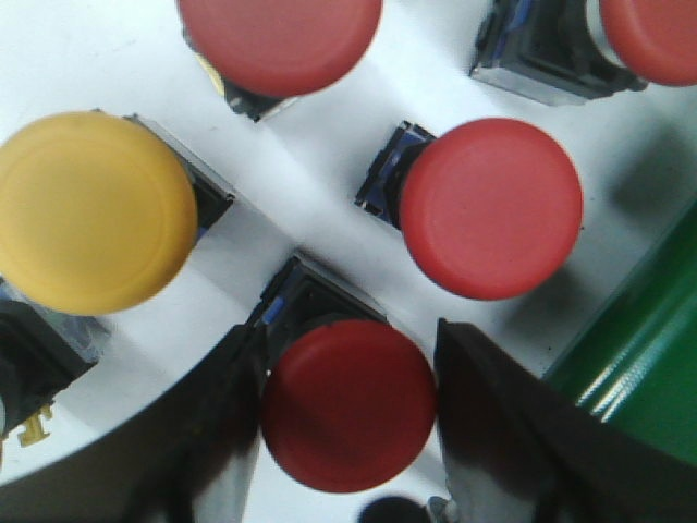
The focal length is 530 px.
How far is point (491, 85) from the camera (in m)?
0.181
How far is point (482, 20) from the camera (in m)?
0.178
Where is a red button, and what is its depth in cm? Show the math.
Position in the image: (350, 403)
Opposite edges: (263, 406), (435, 406)
Apparent size = 435 - 263 = 172 px
Actual size ≈ 3.7 cm
Distance from the camera = focal length * actual size / apparent size = 530 * 3.7 / 172 = 11.4 cm
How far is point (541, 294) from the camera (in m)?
0.197
